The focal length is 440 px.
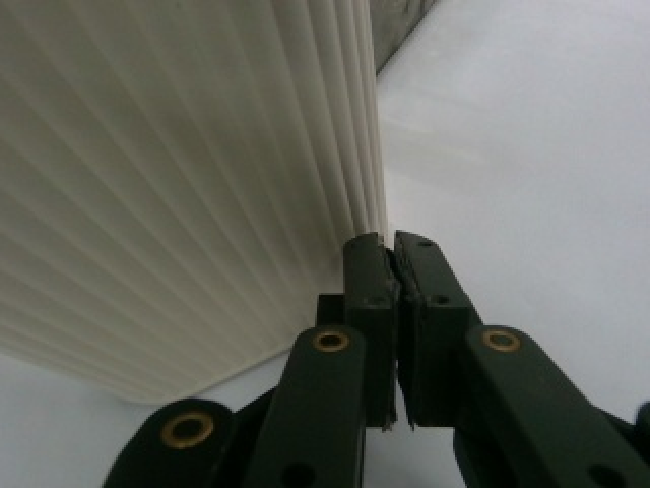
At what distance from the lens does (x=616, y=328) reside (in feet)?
0.386

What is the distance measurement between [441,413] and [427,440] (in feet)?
0.140

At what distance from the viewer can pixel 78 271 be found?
7.1 centimetres

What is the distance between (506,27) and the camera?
0.609ft

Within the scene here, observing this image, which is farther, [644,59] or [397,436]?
[644,59]

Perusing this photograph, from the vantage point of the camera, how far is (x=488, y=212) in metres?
0.143

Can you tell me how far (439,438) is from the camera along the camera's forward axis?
0.371 feet

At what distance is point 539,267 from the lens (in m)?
0.131

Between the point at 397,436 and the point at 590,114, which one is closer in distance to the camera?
the point at 397,436

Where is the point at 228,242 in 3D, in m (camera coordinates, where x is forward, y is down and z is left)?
(0.081, 0.000, 0.017)

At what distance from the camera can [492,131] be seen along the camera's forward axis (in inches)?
6.25

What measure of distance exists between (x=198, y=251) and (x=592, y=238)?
0.385 ft

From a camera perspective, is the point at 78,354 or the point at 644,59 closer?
the point at 78,354

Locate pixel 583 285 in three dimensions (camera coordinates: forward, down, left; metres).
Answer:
(0.125, 0.012, -0.076)

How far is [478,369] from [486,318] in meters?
0.067

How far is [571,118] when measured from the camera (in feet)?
0.510

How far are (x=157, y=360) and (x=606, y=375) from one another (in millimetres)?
112
